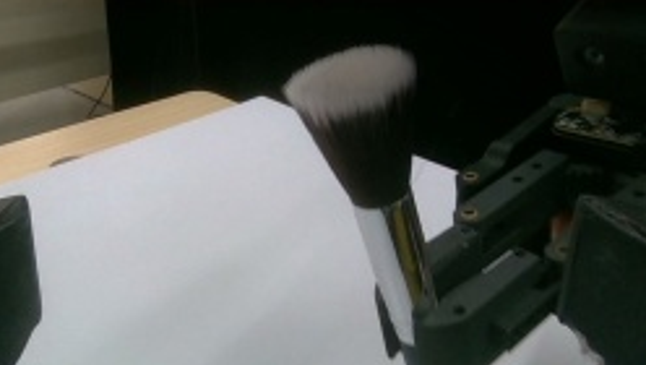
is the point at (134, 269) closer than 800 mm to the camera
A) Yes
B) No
A) Yes
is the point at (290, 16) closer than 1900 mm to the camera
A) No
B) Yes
B) Yes
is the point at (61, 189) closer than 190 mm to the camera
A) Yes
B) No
B) No
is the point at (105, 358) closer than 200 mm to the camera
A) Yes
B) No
B) No
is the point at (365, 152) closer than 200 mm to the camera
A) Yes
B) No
A) Yes
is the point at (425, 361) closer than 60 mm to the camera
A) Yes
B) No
B) No
